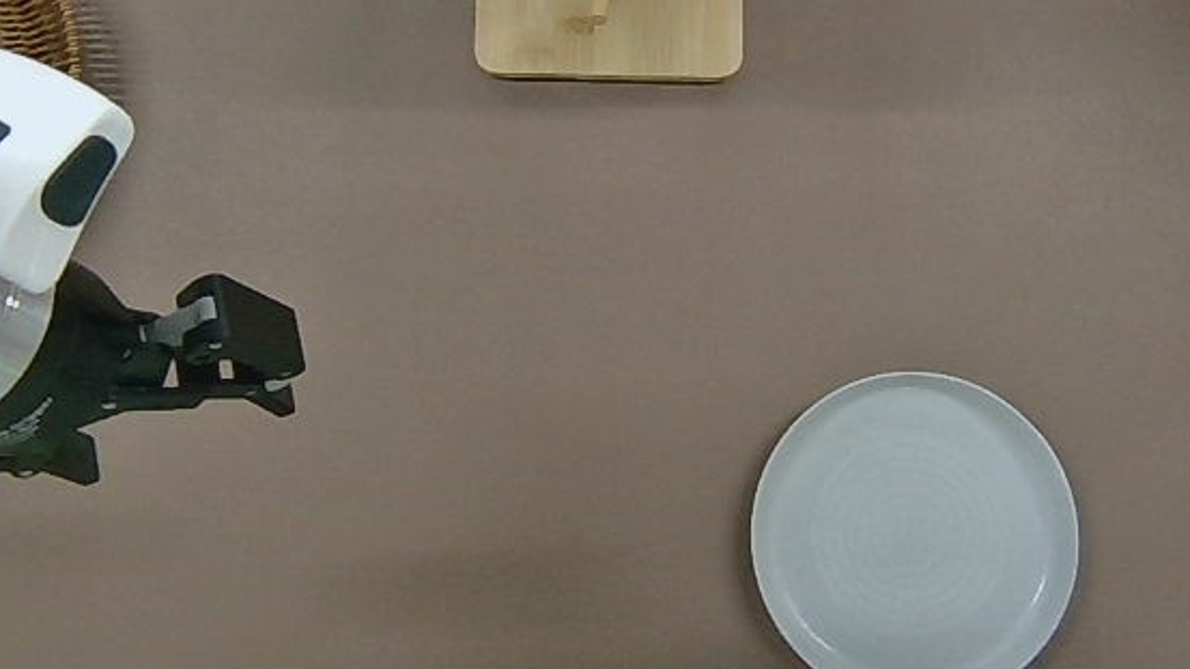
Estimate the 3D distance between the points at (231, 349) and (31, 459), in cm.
10.0
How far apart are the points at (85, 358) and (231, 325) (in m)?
0.06
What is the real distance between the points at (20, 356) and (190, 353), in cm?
11.5
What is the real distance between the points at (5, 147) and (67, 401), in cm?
9.3
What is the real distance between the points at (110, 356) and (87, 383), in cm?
1.5
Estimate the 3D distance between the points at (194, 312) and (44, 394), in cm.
6.5
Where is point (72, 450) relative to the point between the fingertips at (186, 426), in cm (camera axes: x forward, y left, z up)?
-1.1, 4.5, -0.8
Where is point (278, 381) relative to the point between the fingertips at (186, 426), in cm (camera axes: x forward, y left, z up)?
-3.2, -4.8, 2.3
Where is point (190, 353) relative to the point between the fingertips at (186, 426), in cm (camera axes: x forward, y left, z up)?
-6.1, -2.1, 3.7
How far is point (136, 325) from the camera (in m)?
0.55
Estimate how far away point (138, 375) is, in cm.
55.7
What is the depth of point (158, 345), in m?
0.55
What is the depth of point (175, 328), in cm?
55.1
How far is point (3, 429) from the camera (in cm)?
50.1
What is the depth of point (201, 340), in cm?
54.7
